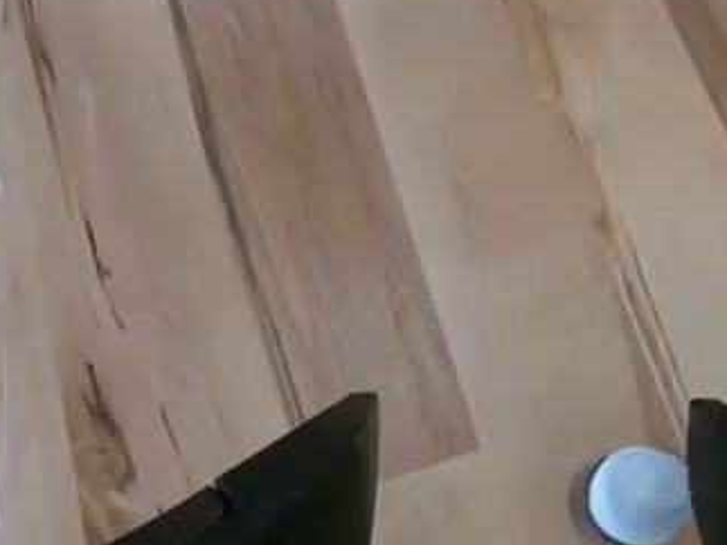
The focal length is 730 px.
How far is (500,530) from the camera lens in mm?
156

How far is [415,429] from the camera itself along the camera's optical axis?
16.6cm

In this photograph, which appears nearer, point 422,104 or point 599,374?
point 599,374

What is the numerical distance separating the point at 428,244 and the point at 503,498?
6.4 cm

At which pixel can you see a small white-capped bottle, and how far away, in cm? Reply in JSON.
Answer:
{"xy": [640, 498], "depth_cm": 11.8}

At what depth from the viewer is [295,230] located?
0.612 feet

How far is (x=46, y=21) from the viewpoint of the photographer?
21.7 centimetres

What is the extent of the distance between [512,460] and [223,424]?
6.6 centimetres

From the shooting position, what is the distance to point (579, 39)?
7.76 inches

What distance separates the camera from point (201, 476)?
168 millimetres

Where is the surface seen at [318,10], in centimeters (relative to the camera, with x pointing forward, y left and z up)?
(20.9, 1.1, 7.2)

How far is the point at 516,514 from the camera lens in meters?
0.156

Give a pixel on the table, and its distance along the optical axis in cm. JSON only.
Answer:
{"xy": [93, 165], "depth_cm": 20.0}

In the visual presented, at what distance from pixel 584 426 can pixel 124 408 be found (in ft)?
0.347

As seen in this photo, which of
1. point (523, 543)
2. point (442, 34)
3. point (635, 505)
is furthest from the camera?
point (442, 34)

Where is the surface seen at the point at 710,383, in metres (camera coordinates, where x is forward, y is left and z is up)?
(0.160, -0.081, -0.026)

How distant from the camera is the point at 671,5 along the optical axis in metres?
0.198

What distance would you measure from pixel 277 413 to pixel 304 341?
18 millimetres

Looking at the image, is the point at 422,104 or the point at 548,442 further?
the point at 422,104
